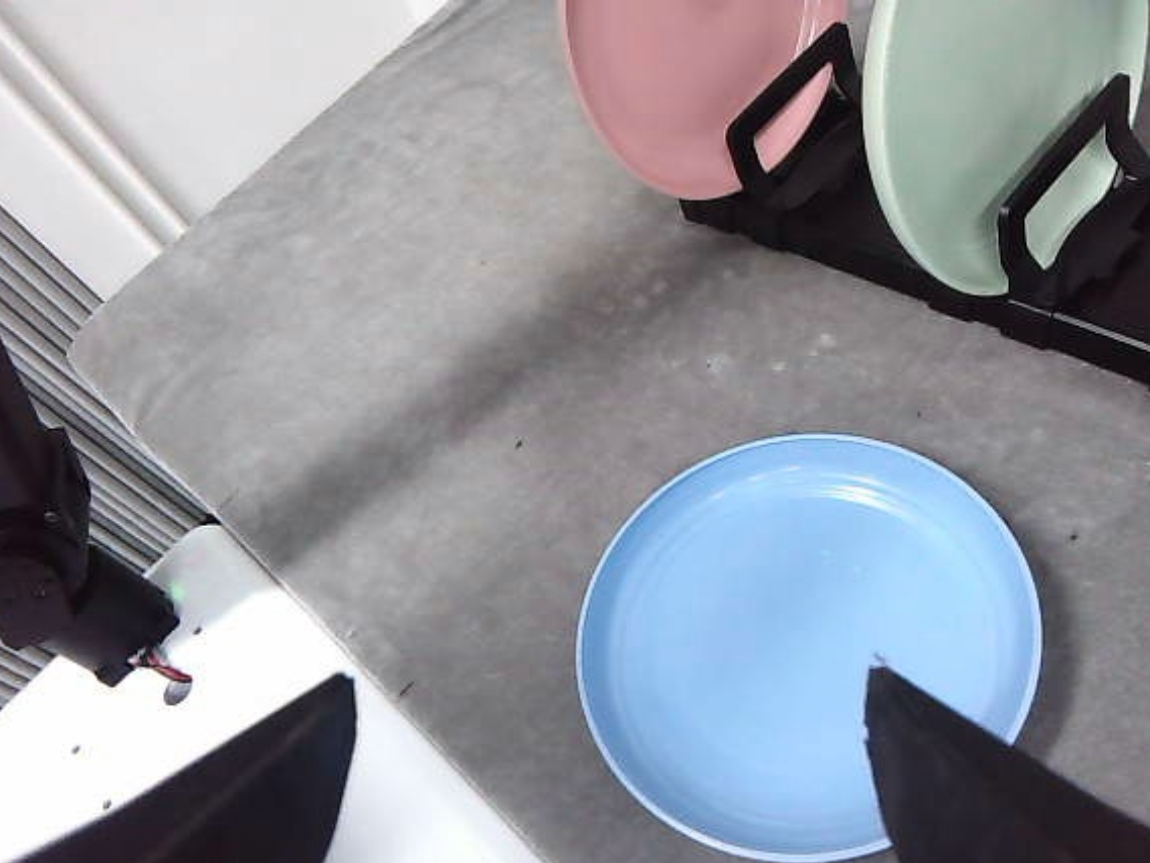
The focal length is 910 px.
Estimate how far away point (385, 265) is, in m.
0.70
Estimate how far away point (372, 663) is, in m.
0.50
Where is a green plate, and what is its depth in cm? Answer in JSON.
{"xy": [989, 122], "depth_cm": 44.0}
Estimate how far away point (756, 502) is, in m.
0.46
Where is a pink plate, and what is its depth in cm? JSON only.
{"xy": [686, 69], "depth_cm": 53.0}
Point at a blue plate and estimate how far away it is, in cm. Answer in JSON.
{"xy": [807, 647], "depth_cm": 41.0}
